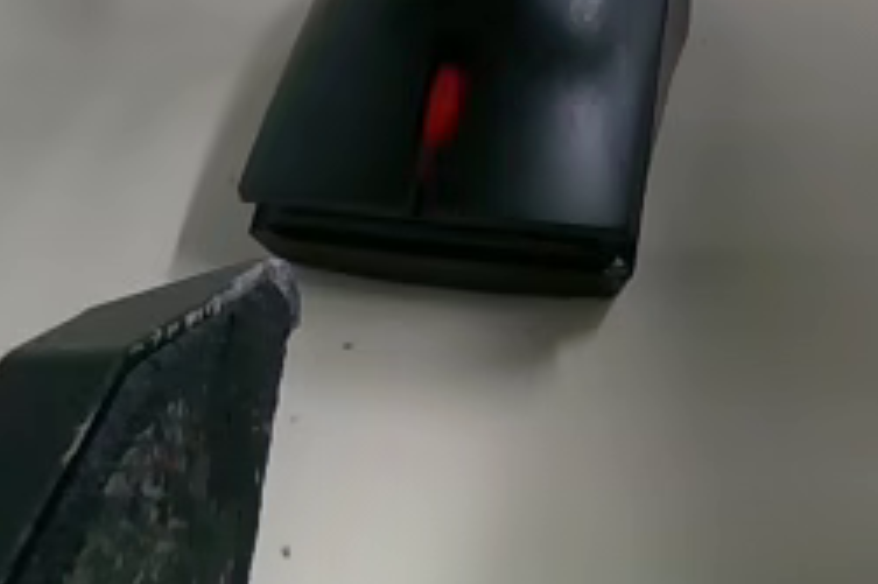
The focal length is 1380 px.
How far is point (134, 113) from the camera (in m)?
0.238
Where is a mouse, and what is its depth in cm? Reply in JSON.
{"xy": [459, 127], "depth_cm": 20.3}
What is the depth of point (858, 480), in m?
0.179
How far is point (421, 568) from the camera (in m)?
0.168
